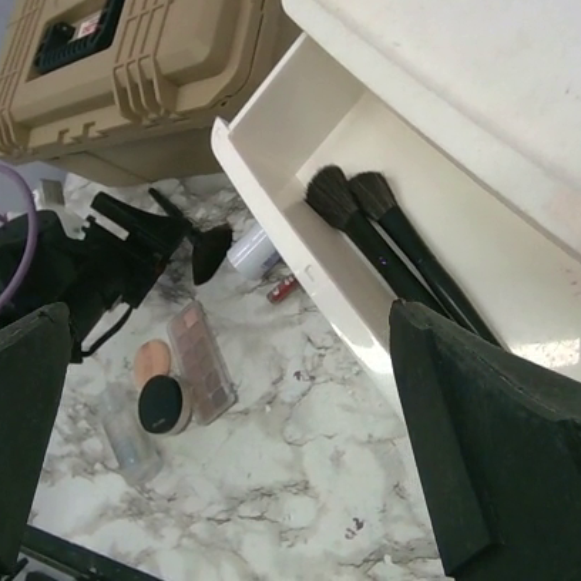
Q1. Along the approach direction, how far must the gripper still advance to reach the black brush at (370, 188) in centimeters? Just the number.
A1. 15.1

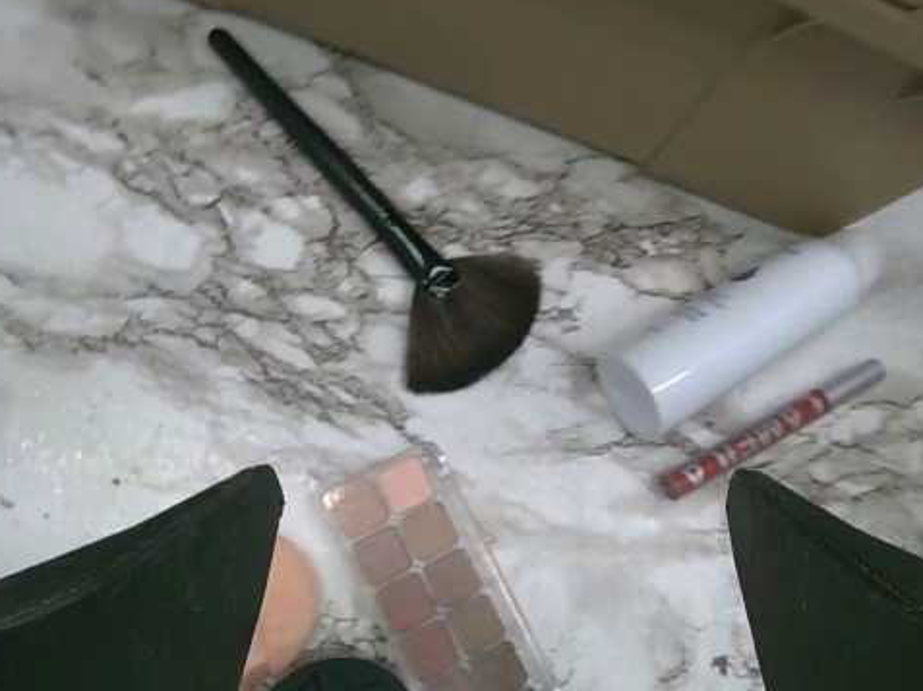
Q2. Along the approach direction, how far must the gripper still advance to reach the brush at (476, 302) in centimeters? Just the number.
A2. 15.9

